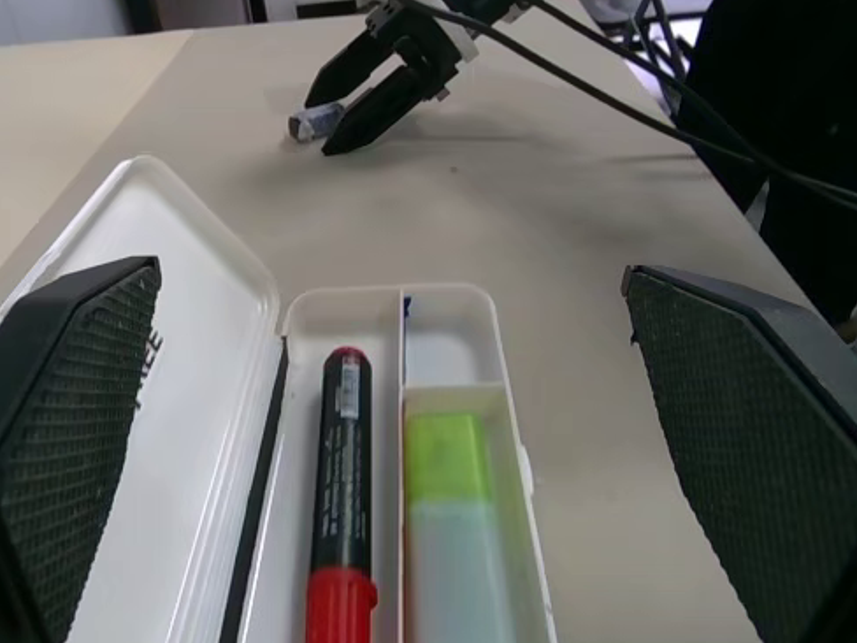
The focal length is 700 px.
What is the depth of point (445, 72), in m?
0.410
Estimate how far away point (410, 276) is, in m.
0.332
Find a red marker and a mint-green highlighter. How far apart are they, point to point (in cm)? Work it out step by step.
Red marker: pixel (341, 589), depth: about 18.8 cm
Mint-green highlighter: pixel (459, 606), depth: about 19.2 cm
Gap in the image plane: about 3.4 cm
Depth gap = 19.2 - 18.8 = 0.4 cm
Total distance = sqrt(gap in the image plane^2 + depth gap^2) = sqrt(3.4^2 + 0.4^2) = 3.4 cm
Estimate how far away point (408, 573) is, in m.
0.203
